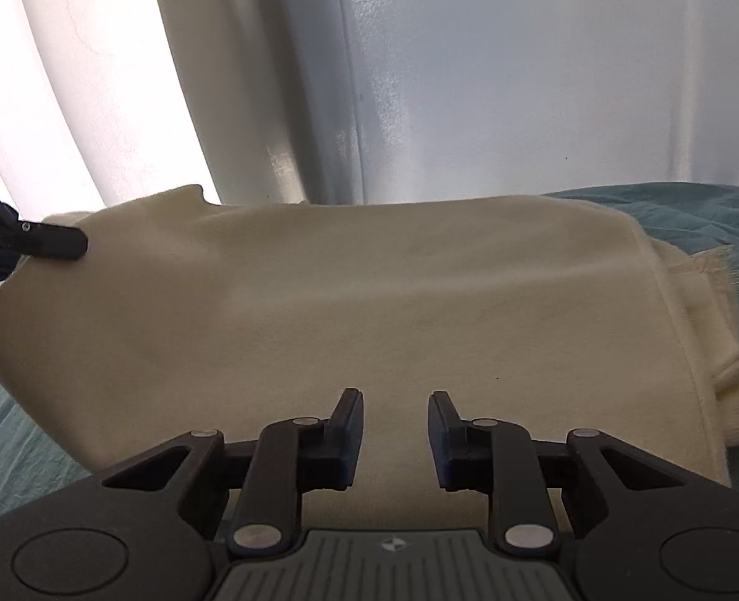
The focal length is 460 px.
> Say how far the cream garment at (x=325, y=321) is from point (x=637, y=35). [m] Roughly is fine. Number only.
0.36
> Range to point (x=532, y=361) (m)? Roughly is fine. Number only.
0.21
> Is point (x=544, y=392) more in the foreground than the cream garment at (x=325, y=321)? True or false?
True.
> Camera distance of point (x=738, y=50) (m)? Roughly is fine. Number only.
0.27
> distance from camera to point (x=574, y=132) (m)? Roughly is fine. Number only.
0.38
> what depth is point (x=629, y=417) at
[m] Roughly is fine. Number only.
0.16
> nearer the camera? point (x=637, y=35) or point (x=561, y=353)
point (x=561, y=353)
